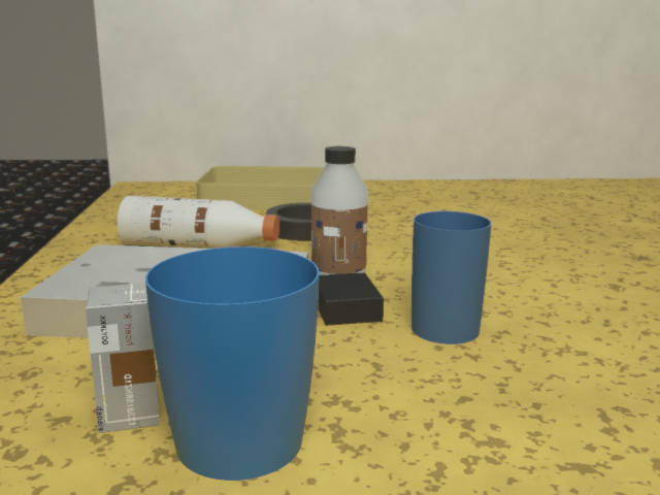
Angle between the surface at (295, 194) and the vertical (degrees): 0
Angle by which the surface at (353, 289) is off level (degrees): 0
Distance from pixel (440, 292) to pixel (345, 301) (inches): 3.4
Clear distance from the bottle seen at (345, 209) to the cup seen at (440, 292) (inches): 3.8
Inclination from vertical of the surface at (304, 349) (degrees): 4
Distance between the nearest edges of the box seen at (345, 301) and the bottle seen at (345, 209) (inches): 0.8
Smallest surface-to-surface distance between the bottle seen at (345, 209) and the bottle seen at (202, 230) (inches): 2.9
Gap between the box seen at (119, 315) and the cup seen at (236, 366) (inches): 0.3
